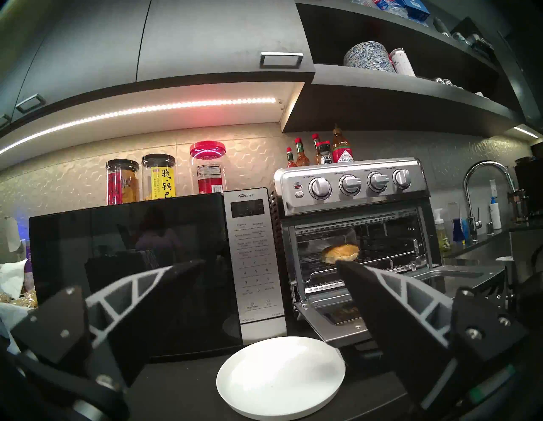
(1) Calculate the distance from the point at x=251, y=261 to the bagel at x=341, y=253. Measure in inches.
Solution: 8.2 inches
(2) Does the point at x=301, y=151 appear deeper in the image than the bagel at x=341, y=253?
Solution: Yep
(3) What's the as-the-crow-flies distance from the point at x=272, y=144 to the point at x=165, y=185 in inches?
Solution: 18.1 inches
